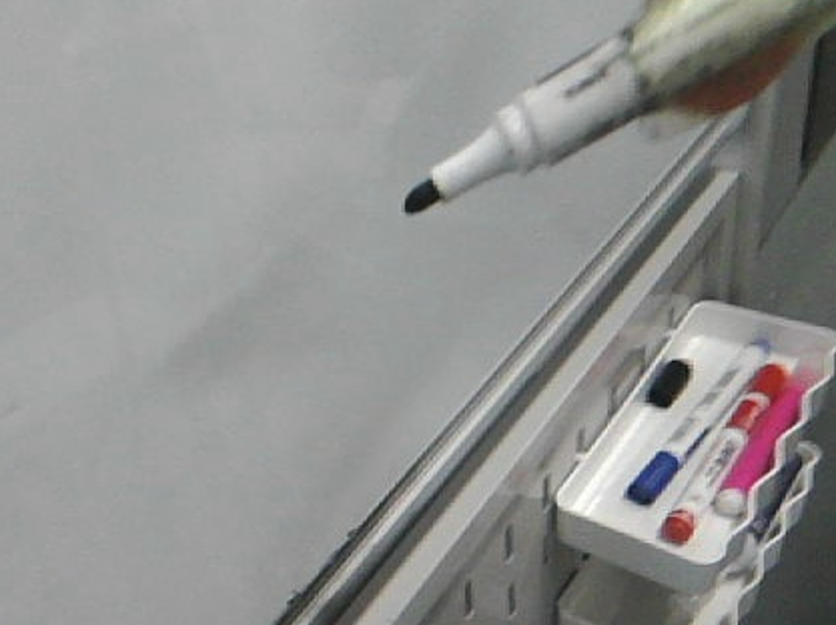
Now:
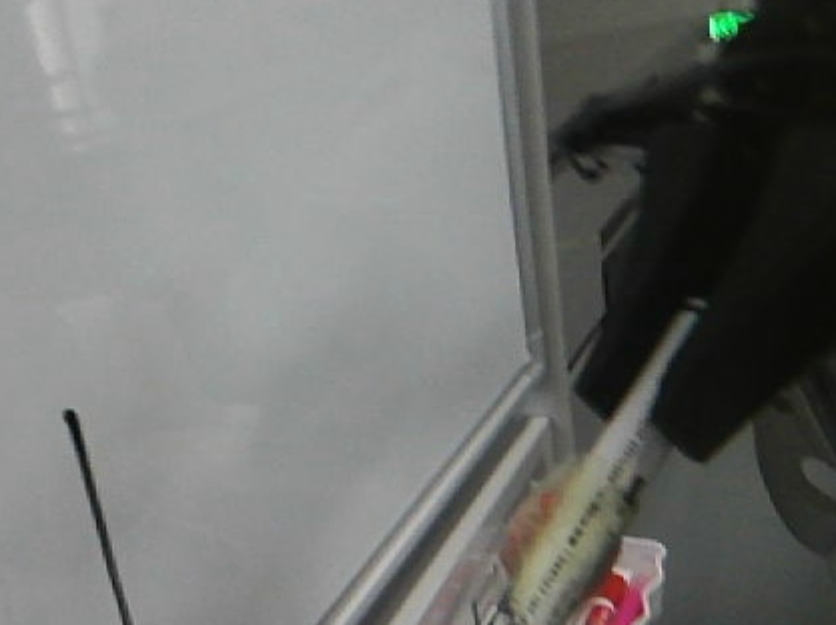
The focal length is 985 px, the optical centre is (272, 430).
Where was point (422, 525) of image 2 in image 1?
[569, 314]
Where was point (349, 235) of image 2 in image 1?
out of view
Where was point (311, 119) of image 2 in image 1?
out of view
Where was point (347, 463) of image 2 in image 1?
[497, 250]
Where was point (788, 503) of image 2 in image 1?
out of view
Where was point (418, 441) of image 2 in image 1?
[582, 215]
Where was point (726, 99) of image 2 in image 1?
moved
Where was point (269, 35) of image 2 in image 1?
out of view
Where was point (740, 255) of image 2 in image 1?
out of view
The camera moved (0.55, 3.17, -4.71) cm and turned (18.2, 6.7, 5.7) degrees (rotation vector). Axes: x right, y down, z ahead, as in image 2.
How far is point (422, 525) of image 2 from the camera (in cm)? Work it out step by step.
Same point in image 1: (569, 314)
Lens distortion: small
Corrected for the turn = (569, 314) rotated by (-18.2, -6.7, -5.7) degrees = (451, 606)
Disparity in y = 606 - 525 = 81 px
Pixels from centre = 606 - 430 = 176 px
Depth = (focal length * move down - pixels from centre * move ahead) / disparity = (985 * 3.17 - 176 * (-4.71)) / 81 = (3122.45 - (-828.96)) / 81 = 3951.41 / 81 = 48.8 cm
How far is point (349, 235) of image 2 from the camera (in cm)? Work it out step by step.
Same point in image 1: out of view, so can't triangulate
Estimated depth: about 42.7 cm
